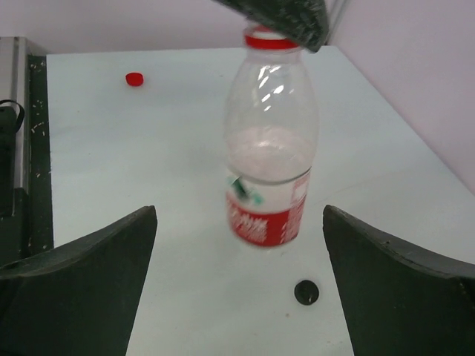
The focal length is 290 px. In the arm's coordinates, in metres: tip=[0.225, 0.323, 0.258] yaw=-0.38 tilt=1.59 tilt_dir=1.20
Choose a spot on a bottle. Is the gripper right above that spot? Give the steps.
Bottle: pixel (239, 215)
Where the gripper would land: (199, 326)
Offset right in the image ≈ 0.009 m
Offset up in the image ≈ 0.027 m
Image right, in the arm's axes = (cos(yaw), sin(yaw)) = (cos(-0.38), sin(-0.38)) = (0.929, -0.371)
Image up, in the arm's axes = (-sin(yaw), cos(yaw)) = (0.371, 0.929)
Move = offset right · image right + offset up · image up = 0.009 · (0.929, -0.371) + 0.027 · (0.371, 0.929) = (0.018, 0.022) m
Target = tip + move = (0.225, 0.323) + (0.018, 0.022) = (0.243, 0.345) m
Length of the move = √(0.018² + 0.022²) = 0.028 m
Lined up (within 0.02 m)? 0.028 ≥ 0.02, so no
